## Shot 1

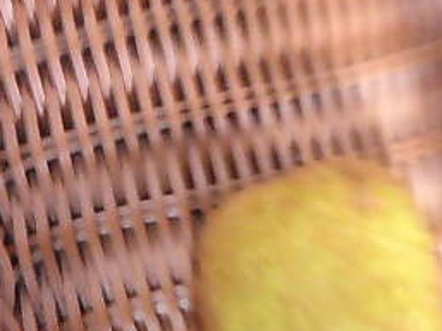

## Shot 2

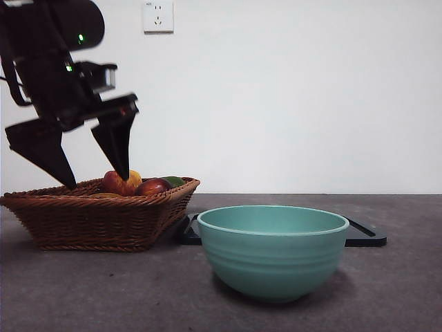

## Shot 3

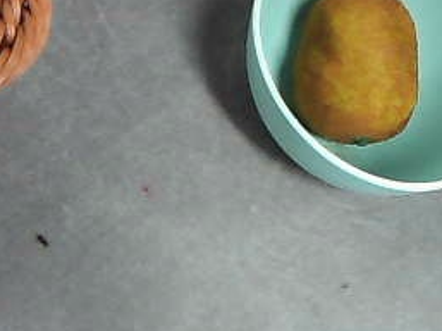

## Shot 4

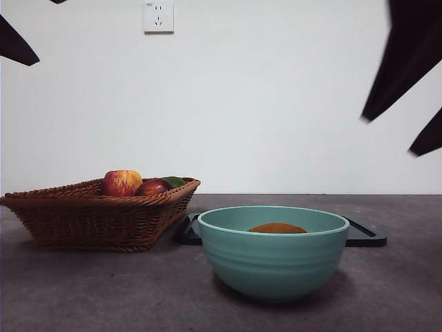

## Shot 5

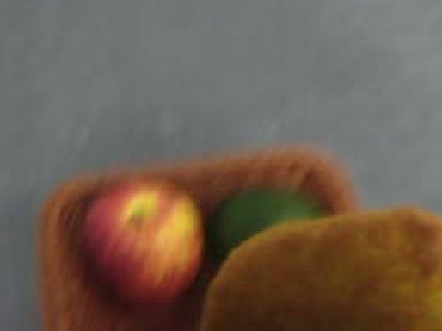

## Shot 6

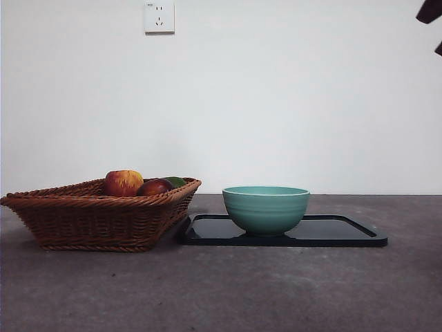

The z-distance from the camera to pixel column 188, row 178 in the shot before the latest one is 0.52 m.
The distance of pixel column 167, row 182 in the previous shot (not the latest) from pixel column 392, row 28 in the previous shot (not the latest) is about 0.31 m.
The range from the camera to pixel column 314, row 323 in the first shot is 0.14 m.
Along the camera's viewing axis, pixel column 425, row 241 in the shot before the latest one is 0.11 m out.
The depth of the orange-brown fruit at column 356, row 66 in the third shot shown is 0.32 m.
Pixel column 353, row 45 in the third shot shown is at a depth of 0.32 m.
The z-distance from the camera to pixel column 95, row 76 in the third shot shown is 0.33 m.
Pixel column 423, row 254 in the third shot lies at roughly 0.35 m from the camera.
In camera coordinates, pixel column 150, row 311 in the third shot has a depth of 0.31 m.
